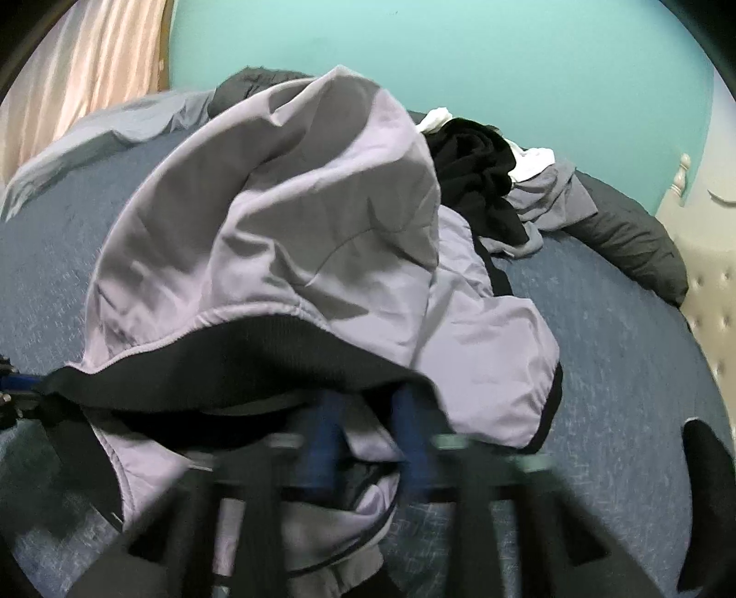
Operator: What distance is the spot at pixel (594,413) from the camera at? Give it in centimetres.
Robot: 23.9 centimetres
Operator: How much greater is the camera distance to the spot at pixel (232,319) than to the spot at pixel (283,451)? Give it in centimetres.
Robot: 3.1 centimetres
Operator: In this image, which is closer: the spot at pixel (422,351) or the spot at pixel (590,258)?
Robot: the spot at pixel (422,351)
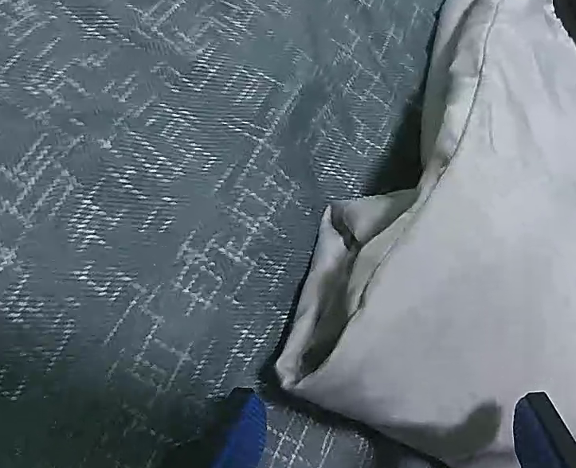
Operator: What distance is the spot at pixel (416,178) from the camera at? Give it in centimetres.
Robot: 18.5 centimetres
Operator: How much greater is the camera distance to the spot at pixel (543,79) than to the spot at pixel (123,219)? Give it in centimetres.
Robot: 7.2 centimetres
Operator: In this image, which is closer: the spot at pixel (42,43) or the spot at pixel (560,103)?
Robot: the spot at pixel (42,43)
